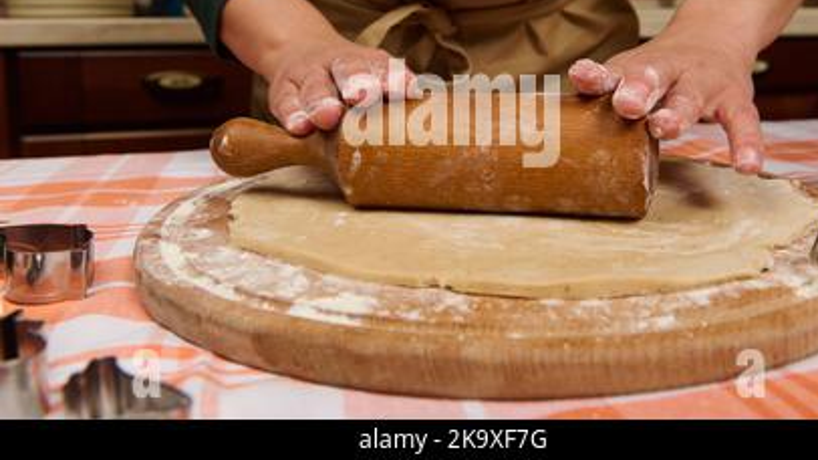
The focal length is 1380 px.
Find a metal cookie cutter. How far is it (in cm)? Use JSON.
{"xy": [119, 396], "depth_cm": 58.4}
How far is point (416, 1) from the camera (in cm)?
104.2
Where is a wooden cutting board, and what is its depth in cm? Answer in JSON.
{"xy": [468, 321], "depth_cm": 62.6}
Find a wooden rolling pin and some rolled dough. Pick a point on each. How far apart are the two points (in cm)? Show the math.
Wooden rolling pin: pixel (470, 168), depth ≈ 78.1 cm
Rolled dough: pixel (532, 247), depth ≈ 71.5 cm
Offset across the image ≈ 5.0 cm
Depth offset = 78.1 - 71.5 = 6.6 cm
Distance = √(offset across the image² + depth offset²) = √(5.0² + 6.6²) = 8.3 cm
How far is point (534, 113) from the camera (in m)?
0.791
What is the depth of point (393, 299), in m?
0.650
